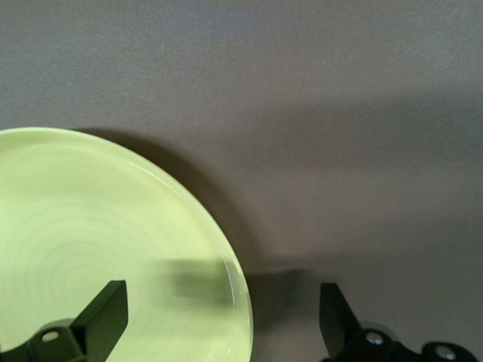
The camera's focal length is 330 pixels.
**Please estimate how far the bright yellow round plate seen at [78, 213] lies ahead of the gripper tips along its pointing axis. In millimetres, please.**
It's 6 mm.

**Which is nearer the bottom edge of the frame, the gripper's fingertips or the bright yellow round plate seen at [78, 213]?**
The gripper's fingertips are closer to the bottom edge than the bright yellow round plate seen at [78, 213].

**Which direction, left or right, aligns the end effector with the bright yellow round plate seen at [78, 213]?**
Easy: left.

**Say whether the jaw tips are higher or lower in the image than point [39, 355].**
The jaw tips are higher in the image.

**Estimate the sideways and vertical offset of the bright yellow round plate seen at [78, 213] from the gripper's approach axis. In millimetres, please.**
The gripper should go 75 mm left and 38 mm up.

